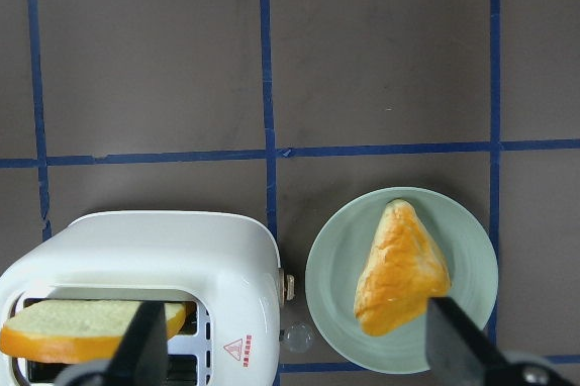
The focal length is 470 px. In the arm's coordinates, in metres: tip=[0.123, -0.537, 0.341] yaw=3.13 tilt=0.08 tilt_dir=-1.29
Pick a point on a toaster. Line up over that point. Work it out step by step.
Toaster: pixel (214, 262)
Spot straight below the gripper: (278, 190)
Error right in the image ≈ -0.052 m
Error up in the image ≈ -0.035 m
Image right, in the arm's axes = (cos(yaw), sin(yaw)) = (cos(3.13), sin(3.13)) = (-1.000, 0.012)
Image up, in the arm's axes = (-sin(yaw), cos(yaw)) = (-0.012, -1.000)
Move = error right × image right + error up × image up = -0.052 × (-1.000, 0.012) + (-0.035) × (-0.012, -1.000) = (0.052, 0.034) m
New position = tip + move = (0.123, -0.537) + (0.052, 0.034) = (0.175, -0.503) m
Distance to move = √(0.052² + 0.034²) = 0.062 m
Lined up before the move (within 0.02 m)? 0.062 ≥ 0.02, so no
